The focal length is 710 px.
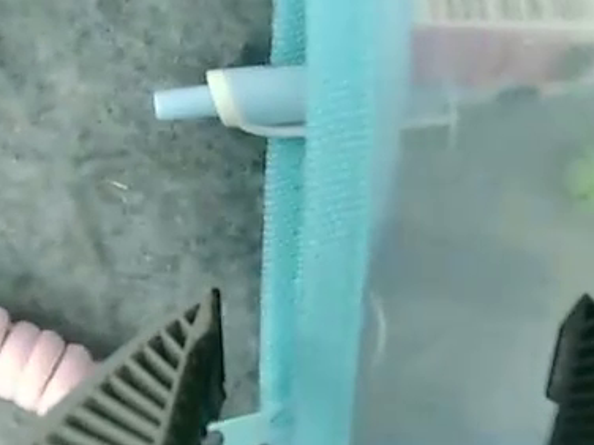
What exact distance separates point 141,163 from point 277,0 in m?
0.04

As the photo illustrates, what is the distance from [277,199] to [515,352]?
0.196ft

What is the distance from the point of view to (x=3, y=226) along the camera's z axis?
14.0 centimetres

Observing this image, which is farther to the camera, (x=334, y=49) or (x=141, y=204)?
(x=141, y=204)

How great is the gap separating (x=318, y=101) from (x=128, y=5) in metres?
0.05

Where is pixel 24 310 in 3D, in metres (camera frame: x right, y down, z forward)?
(-0.054, 0.017, 0.142)

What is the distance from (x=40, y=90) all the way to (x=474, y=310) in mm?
95

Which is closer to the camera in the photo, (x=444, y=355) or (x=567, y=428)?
(x=567, y=428)

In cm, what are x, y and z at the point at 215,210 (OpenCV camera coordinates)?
(-1.6, -0.2, 14.0)

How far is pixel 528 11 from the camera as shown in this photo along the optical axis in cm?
11.5

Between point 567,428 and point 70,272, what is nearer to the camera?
point 567,428

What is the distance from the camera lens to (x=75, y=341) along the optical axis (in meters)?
0.14

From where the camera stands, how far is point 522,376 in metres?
0.15

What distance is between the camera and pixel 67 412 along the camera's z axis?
0.312ft

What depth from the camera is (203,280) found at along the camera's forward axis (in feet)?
0.47

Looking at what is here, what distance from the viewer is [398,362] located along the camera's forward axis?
146 millimetres

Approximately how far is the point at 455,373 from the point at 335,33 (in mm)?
77

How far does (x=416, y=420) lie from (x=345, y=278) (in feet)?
0.16

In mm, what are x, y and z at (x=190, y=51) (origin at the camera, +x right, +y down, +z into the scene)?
(-20, -32, 135)

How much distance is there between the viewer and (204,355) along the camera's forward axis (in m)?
0.11

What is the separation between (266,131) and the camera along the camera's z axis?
0.12 meters
